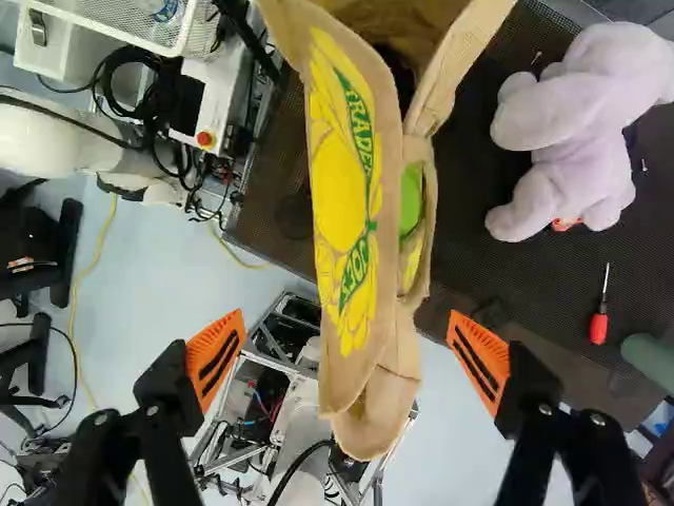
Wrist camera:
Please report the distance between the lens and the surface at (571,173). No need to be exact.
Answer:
355 mm
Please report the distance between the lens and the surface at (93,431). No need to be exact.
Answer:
93 mm
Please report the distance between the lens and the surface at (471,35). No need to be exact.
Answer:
178 mm
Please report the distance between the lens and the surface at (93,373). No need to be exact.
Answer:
1405 mm
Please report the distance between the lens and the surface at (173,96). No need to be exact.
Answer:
582 mm
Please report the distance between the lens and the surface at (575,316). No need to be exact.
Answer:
533 mm
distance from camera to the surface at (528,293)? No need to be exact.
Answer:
526 mm
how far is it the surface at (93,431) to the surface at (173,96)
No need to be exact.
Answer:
736 mm
